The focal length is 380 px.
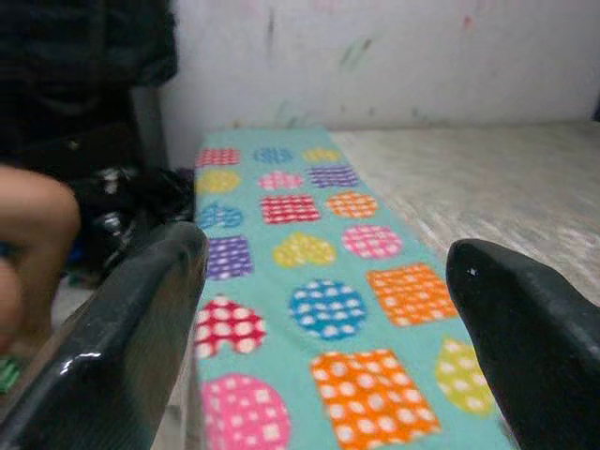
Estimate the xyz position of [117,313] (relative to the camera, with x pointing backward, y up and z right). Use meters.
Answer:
(-0.060, -0.014, -0.029)

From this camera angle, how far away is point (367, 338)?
1.788ft

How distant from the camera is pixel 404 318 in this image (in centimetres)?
58.3

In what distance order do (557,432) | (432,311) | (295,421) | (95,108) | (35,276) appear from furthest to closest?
(95,108) > (35,276) > (432,311) > (295,421) > (557,432)

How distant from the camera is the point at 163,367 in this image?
0.073 metres

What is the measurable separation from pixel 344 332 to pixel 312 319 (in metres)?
0.052

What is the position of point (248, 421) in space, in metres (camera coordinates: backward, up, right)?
(-0.433, -0.224, -0.062)

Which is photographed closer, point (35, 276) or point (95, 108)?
point (35, 276)

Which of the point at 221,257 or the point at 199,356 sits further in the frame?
the point at 221,257

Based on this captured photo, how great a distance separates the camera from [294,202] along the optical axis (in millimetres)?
894

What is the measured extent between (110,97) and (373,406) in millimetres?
860

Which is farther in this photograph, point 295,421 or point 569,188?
point 569,188

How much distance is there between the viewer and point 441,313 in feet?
1.954

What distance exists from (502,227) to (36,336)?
3.376 ft

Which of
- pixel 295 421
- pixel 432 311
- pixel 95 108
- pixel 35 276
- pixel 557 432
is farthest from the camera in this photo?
pixel 95 108

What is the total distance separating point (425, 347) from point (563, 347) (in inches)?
20.32

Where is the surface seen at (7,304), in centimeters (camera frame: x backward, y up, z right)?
(-48.6, -10.2, -38.0)

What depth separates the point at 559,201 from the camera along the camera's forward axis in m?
0.951

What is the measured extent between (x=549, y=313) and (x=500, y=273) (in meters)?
0.015

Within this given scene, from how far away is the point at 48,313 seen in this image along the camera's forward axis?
0.799 m

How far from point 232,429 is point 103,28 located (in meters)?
0.846

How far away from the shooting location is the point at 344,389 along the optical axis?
0.473 metres

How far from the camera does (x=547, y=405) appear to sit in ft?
0.213
